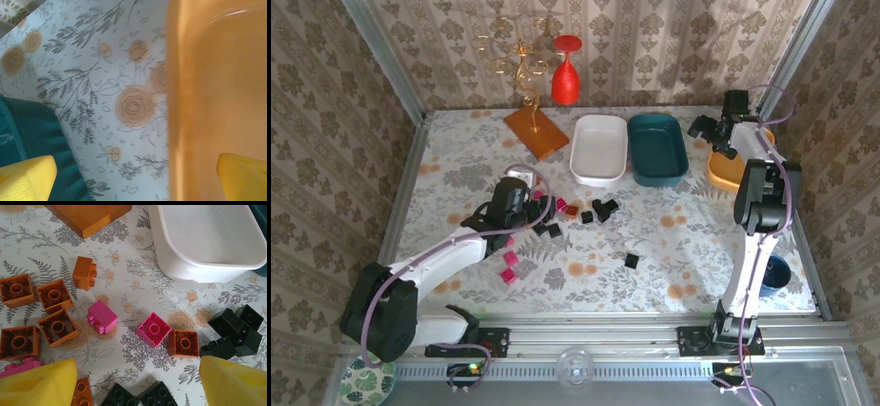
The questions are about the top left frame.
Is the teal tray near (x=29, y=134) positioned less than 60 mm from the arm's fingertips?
Nope
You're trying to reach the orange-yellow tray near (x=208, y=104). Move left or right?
The orange-yellow tray near (x=208, y=104) is positioned to the gripper's right.
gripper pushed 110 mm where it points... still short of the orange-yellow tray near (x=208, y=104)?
Nope
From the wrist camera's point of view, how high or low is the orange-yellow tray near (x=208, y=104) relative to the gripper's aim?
For the arm to point straight at the orange-yellow tray near (x=208, y=104), its up/down shift in the gripper's own frame is 12 mm up.
